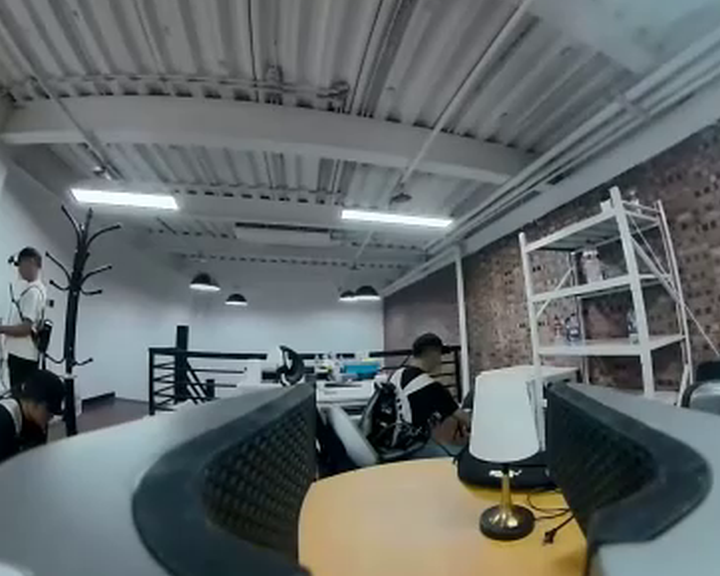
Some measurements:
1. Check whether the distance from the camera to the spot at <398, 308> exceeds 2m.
Yes
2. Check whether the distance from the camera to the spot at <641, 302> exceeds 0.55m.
Yes
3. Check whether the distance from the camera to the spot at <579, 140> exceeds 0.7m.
Yes
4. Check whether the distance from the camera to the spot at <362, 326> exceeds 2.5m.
Yes
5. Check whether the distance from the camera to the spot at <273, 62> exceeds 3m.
No
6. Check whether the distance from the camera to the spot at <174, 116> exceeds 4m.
No
